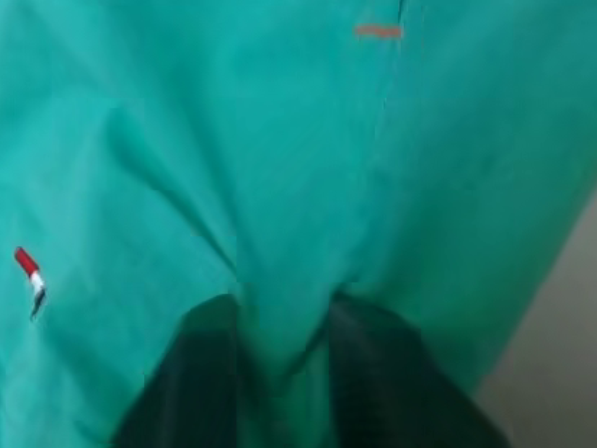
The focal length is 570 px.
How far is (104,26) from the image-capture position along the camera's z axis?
0.353 feet

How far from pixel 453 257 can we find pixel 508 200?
0.42 inches

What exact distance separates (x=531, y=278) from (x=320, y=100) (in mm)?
41

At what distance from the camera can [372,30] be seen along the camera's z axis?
87 millimetres

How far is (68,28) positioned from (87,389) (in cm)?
7.3

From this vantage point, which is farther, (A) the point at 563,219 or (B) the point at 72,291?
(B) the point at 72,291

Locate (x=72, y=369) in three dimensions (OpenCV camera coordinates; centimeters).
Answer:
(-4.5, 2.9, 10.9)

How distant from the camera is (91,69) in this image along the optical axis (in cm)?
11.2

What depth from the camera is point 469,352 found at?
0.084 meters

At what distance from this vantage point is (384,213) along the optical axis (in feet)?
0.284

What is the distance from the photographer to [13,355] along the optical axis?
12.8cm

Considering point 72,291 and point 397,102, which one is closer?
point 397,102

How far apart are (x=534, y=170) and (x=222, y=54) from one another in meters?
0.054

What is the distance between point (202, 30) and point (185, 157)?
2.3cm

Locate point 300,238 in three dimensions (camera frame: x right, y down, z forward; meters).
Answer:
(0.000, 0.002, 0.094)

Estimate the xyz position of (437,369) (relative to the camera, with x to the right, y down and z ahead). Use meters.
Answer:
(0.017, 0.018, 0.071)

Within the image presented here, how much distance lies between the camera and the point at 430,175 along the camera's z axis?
0.275 ft

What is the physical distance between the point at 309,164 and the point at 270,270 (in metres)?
0.018

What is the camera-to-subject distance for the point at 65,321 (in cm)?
11.3

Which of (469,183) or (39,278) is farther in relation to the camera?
(39,278)

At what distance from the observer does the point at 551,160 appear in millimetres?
82
